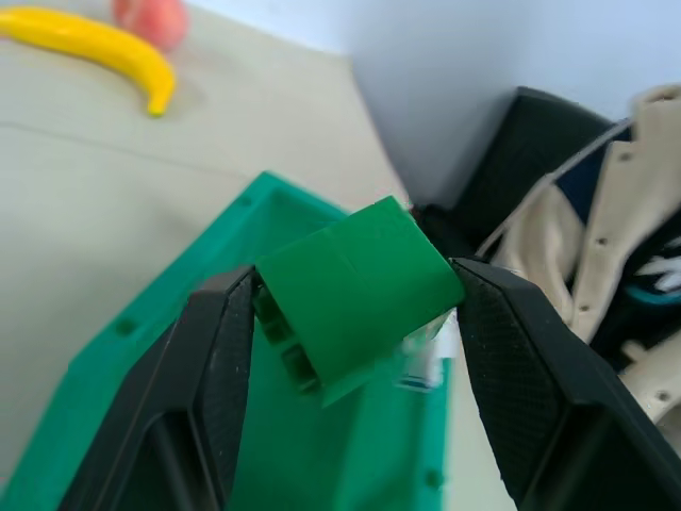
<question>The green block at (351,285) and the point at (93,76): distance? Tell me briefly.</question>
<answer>Best guess: 39.1 centimeters.</answer>
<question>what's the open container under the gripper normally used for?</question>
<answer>It's normally used for holding or sorting loose items.</answer>
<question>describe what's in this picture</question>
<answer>A black two-finger gripper holds a green block over a green bin on a light tabletop, with a yellow banana and a reddish round fruit in the background.</answer>
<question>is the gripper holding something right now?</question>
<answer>Yes, it has something held between its jaws.</answer>
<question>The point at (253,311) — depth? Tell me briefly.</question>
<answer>Depth: 9.9 centimeters.</answer>
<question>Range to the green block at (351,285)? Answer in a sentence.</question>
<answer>It's roughly 9.9 centimeters from the lens.</answer>
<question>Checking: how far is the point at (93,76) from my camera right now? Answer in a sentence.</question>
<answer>Its depth is about 37.4 centimeters.</answer>
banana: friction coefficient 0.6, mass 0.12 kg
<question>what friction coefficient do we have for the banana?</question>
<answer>0.6</answer>
